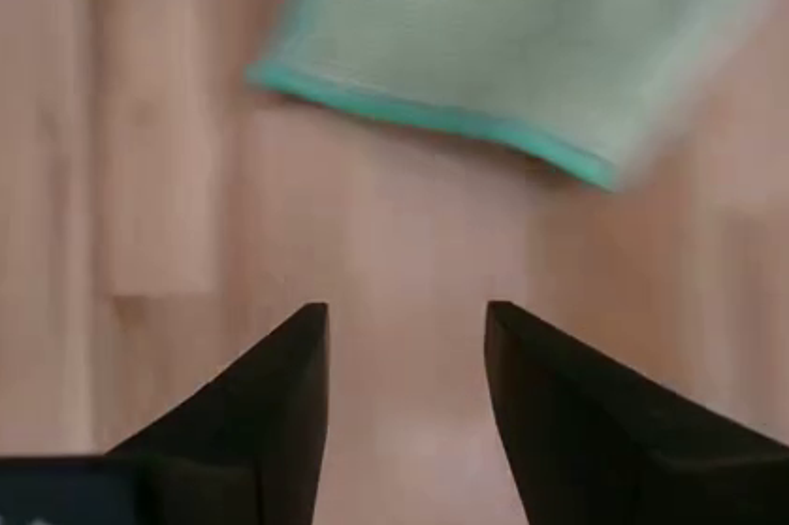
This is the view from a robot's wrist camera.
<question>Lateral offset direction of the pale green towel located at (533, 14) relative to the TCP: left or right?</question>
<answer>Right.</answer>
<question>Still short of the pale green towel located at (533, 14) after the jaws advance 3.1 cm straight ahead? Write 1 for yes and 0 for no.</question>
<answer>1</answer>
